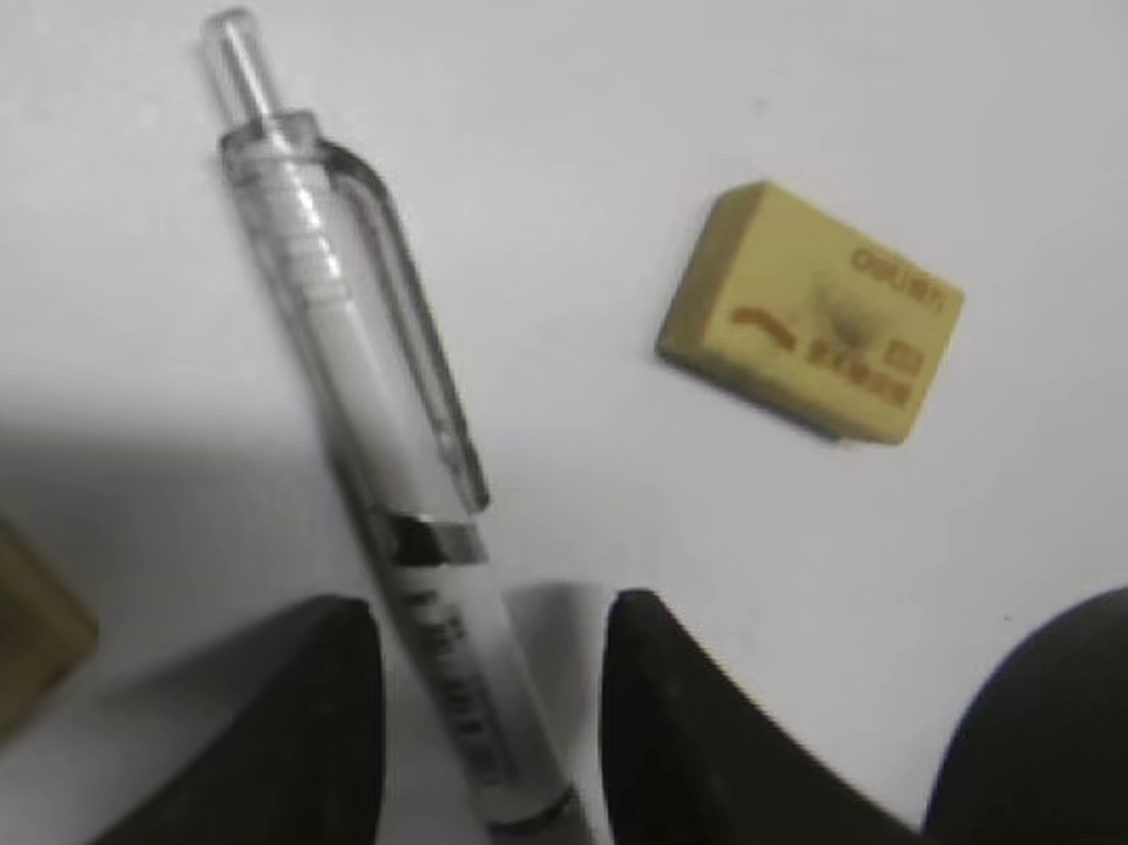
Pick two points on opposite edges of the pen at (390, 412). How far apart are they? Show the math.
Real size ≈ 1.5 cm
Endpoints: (326, 437), (456, 388)
Size in the image = √((456 - 326)² + (437 - 388)²) = 139 px
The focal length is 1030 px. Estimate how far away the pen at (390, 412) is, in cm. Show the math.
Depth = focal length · real size / size in the image = 1030 · 1.5 / 139 = 11.1 cm
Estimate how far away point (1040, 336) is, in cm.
13.4
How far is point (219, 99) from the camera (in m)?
0.108
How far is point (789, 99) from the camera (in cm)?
12.3
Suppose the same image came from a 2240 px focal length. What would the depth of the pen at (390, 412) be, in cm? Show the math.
Depth = focal length · real size / size in the image = 2240 · 1.5 / 139 = 24.2 cm
